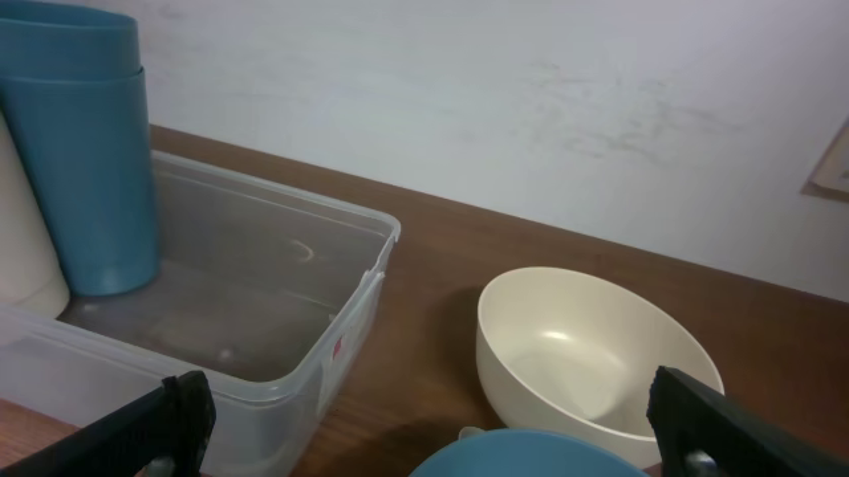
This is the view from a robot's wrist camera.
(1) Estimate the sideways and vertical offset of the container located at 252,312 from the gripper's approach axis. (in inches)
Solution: left 5.6in, down 5.3in
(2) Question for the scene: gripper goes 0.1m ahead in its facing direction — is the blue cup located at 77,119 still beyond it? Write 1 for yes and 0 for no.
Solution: 1
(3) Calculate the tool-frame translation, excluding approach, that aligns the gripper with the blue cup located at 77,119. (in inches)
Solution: left 8.4in, up 1.1in
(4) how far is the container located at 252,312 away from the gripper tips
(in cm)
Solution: 29.8cm
